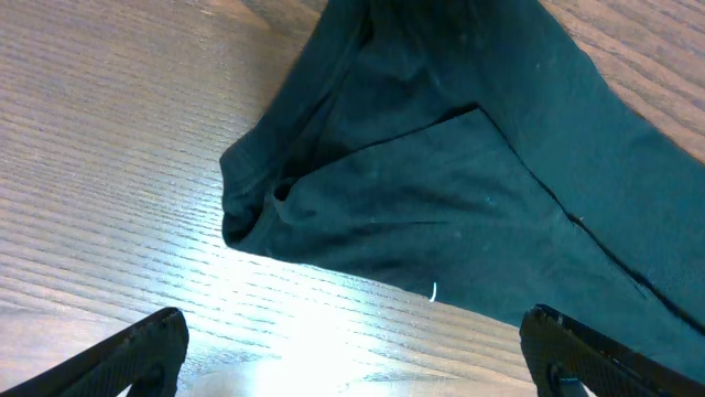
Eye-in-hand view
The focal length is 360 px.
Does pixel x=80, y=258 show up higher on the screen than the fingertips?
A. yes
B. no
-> A. yes
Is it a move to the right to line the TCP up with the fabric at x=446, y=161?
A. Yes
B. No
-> A. Yes
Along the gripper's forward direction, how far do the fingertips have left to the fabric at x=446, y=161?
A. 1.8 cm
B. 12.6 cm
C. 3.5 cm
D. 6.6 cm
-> B. 12.6 cm
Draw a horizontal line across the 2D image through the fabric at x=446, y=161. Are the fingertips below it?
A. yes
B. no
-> A. yes
